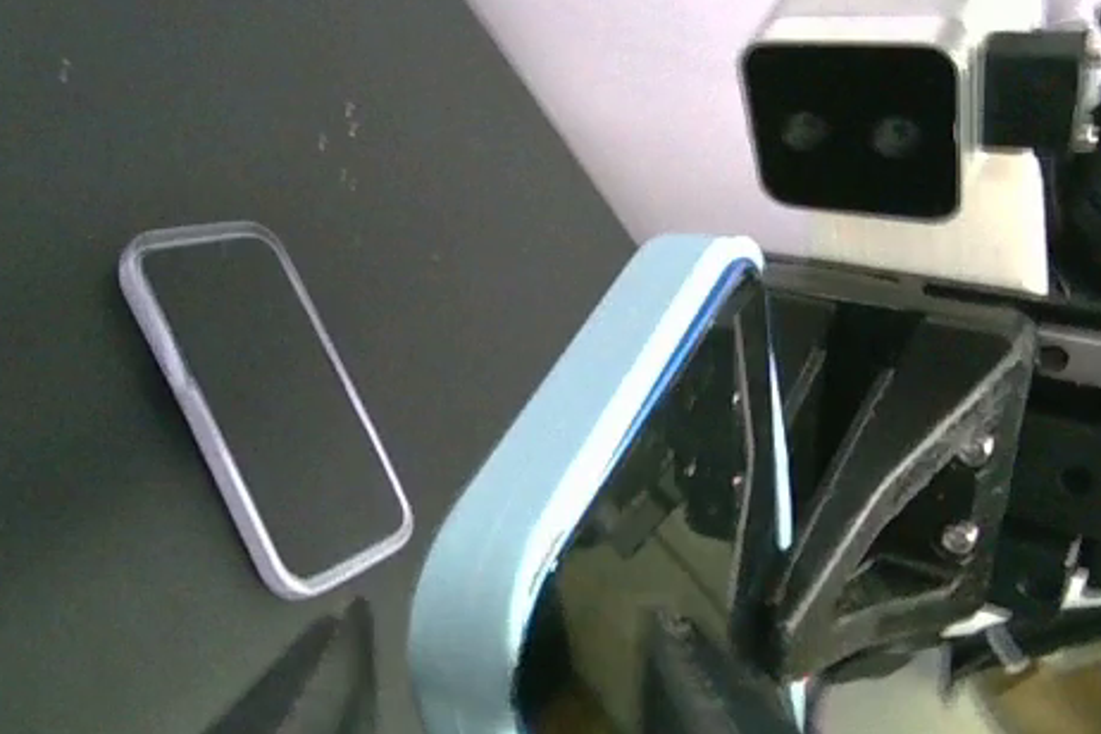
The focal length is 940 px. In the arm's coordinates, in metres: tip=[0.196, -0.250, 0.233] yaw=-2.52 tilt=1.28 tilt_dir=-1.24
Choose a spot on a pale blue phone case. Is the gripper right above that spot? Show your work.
Pale blue phone case: at (501, 542)
Where the gripper would land: (506, 664)
Gap right in the image ≈ -0.013 m
Gap up in the image ≈ 0.004 m
Image right, in the arm's axes = (cos(yaw), sin(yaw)) = (cos(-2.52), sin(-2.52)) = (-0.813, -0.582)
Image up, in the arm's axes = (-sin(yaw), cos(yaw)) = (0.582, -0.813)
Move = gap right × image right + gap up × image up = -0.013 × (-0.813, -0.582) + 0.004 × (0.582, -0.813) = (0.013, 0.004) m
New position = tip + move = (0.196, -0.250) + (0.013, 0.004) = (0.209, -0.246) m
Length of the move = √(0.013² + 0.004²) = 0.014 m
Lined up (within 0.02 m)? 0.014 < 0.02, so yes
